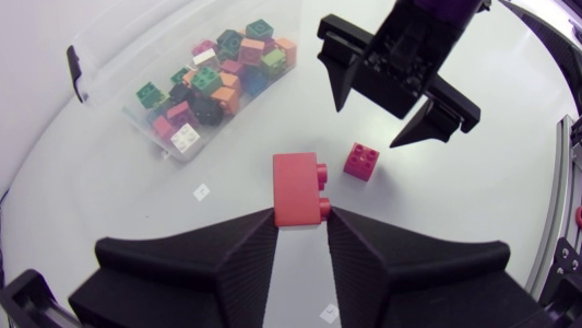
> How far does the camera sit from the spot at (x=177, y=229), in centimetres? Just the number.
27
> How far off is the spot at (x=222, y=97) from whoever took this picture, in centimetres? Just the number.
28
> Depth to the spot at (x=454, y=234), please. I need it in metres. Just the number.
0.23
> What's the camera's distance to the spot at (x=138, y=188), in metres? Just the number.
0.29
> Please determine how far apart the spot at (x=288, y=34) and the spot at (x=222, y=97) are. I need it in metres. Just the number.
0.12
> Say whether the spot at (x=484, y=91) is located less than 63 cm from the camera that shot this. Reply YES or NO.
YES
